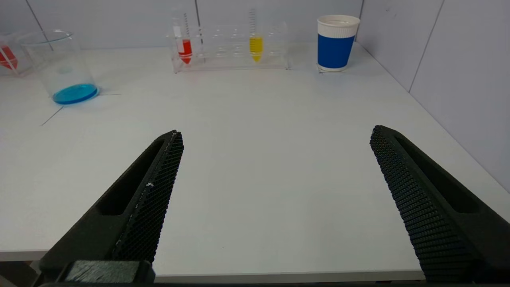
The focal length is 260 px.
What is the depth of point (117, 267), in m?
0.062
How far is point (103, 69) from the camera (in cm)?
56.7
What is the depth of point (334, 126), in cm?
37.4
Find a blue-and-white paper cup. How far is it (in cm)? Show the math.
Position in the image: (335, 42)
Opposite edges: (318, 43), (352, 43)
Size in the image = 352 − 318 = 34 px
Physical size ≈ 6.3 cm
Distance = focal length × physical size ÷ size in the image = 260 × 6.3 ÷ 34 = 48.2 cm
